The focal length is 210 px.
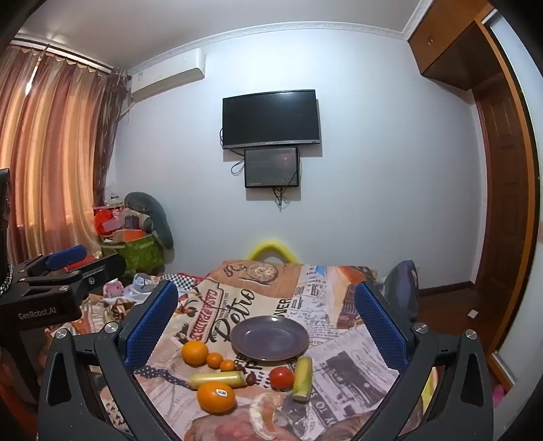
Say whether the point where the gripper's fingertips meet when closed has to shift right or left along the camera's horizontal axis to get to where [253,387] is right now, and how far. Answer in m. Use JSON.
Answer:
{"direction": "left", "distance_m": 0.025}

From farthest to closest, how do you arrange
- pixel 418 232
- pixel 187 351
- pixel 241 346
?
pixel 418 232 > pixel 241 346 > pixel 187 351

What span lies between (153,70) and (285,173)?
1679mm

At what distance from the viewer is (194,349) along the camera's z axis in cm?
38.4

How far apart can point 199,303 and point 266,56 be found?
1.868 m

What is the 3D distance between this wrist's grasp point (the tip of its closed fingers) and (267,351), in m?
0.394

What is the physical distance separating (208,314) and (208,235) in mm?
1167

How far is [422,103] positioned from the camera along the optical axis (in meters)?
1.191

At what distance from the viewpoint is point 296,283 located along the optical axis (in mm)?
772

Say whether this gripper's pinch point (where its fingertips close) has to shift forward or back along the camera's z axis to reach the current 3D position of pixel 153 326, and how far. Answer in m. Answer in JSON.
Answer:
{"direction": "back", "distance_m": 0.043}

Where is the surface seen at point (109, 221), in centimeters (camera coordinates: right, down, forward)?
(-130.8, -3.2, 140.9)

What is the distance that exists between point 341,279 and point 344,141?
110.6 cm

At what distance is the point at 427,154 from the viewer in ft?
4.169

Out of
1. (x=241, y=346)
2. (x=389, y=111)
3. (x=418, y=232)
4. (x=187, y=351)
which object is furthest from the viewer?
(x=418, y=232)

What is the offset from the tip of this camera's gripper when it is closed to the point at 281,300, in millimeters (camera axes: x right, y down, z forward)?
(53, 220, 553)

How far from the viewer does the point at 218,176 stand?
1616 mm

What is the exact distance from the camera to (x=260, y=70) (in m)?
1.409

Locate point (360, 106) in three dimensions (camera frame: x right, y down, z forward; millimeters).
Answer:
(742, -925, 1323)

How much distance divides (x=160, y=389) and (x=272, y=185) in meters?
1.367

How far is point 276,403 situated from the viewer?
272 millimetres

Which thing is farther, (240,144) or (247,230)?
(247,230)

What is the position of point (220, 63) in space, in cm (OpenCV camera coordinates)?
(-40.7, -144.8, 144.9)

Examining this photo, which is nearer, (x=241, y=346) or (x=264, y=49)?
(x=241, y=346)

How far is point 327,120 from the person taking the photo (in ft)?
4.582

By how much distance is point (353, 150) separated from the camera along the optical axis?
1.398 meters

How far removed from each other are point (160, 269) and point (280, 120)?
1.694 m
